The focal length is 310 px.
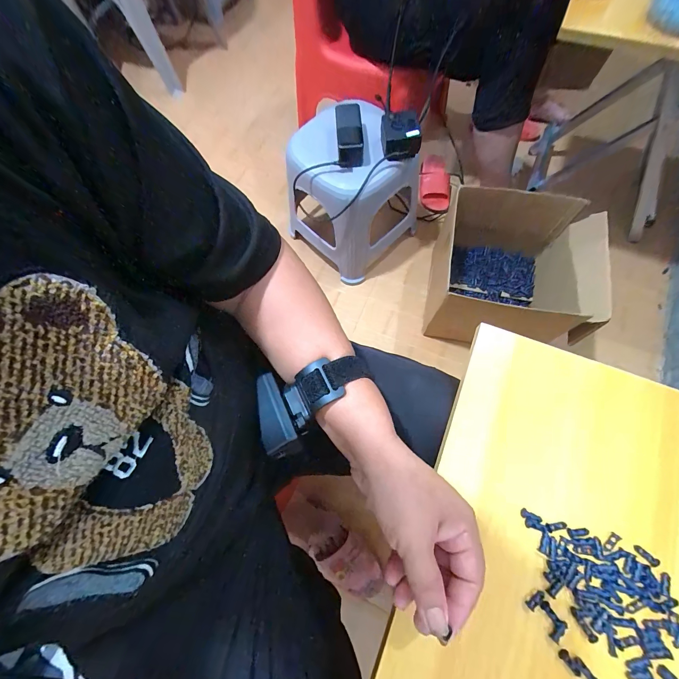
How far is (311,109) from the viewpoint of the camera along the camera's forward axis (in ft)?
3.35

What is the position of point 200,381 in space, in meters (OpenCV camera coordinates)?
(-0.116, 0.035, 0.258)

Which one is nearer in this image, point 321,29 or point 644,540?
point 644,540

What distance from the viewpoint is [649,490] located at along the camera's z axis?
0.872 feet

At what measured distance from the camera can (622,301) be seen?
90.4 cm

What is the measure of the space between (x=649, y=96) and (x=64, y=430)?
1363 millimetres

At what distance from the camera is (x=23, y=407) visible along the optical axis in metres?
0.14

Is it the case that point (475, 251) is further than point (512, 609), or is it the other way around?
point (475, 251)

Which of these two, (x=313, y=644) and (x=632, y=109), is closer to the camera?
(x=313, y=644)

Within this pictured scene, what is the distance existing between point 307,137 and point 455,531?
840 mm

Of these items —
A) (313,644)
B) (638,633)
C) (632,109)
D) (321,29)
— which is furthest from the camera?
(632,109)

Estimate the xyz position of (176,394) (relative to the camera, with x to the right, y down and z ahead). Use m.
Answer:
(-0.114, 0.039, 0.216)

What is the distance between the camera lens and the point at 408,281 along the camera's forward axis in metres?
0.86

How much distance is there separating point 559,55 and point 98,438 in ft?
2.72

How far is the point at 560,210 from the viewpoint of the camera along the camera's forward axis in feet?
2.40

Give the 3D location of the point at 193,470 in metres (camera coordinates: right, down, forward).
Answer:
(-0.108, 0.097, 0.228)

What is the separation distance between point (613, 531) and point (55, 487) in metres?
0.40

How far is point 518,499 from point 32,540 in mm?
331

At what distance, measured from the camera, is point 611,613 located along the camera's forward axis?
24.1 cm

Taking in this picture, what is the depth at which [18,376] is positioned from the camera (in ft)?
0.48

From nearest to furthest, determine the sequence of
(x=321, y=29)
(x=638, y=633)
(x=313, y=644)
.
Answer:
(x=638, y=633), (x=313, y=644), (x=321, y=29)

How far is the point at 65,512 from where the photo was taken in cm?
15.9

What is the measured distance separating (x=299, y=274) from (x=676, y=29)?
0.77 metres
